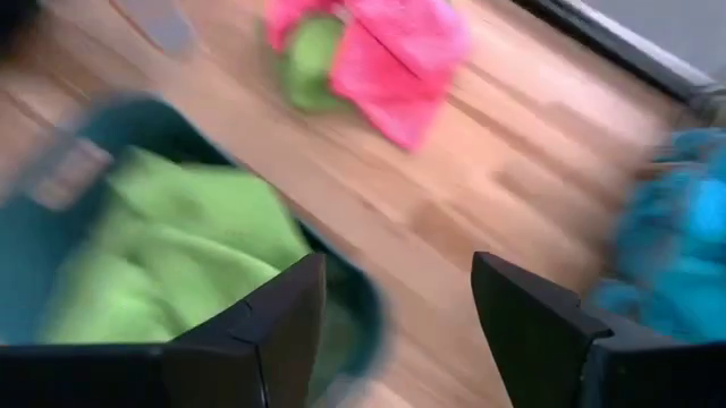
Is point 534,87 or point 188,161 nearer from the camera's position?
point 188,161

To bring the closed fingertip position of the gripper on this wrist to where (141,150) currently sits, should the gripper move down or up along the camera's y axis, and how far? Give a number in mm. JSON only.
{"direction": "up", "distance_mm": 61}

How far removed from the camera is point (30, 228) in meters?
0.27

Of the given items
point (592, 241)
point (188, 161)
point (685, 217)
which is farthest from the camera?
point (592, 241)

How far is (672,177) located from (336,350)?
332 millimetres

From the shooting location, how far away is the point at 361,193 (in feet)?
1.22

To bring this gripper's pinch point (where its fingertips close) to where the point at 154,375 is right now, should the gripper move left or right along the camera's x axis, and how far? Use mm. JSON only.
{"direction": "left", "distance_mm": 31}

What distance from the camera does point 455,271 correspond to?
36.1 centimetres

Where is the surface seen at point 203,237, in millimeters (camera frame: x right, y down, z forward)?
(-123, 25, 271)

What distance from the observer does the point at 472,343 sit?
349 mm

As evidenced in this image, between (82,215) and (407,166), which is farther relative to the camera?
(407,166)

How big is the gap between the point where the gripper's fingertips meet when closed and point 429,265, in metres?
0.26

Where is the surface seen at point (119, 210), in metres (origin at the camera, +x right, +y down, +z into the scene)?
(-0.200, 0.005, 0.291)

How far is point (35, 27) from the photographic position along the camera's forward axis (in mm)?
400

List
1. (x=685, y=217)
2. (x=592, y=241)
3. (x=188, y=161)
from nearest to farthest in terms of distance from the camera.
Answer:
(x=685, y=217), (x=188, y=161), (x=592, y=241)

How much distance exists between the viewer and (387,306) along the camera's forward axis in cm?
35.4

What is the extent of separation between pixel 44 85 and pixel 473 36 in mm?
465

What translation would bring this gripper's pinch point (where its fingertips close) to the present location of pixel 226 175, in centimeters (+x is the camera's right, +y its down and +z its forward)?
(-12.0, -4.0, 17.0)

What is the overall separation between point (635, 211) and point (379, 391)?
293mm

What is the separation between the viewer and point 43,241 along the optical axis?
0.28m

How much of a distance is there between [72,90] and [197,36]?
144 mm

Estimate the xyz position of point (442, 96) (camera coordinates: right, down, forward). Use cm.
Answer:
(7.7, -11.2, 38.6)

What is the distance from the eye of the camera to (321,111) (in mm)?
387

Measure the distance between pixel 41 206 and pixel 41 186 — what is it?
0.02 metres

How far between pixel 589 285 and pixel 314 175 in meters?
0.29

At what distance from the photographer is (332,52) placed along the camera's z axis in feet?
1.15

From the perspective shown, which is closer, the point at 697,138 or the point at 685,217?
the point at 685,217
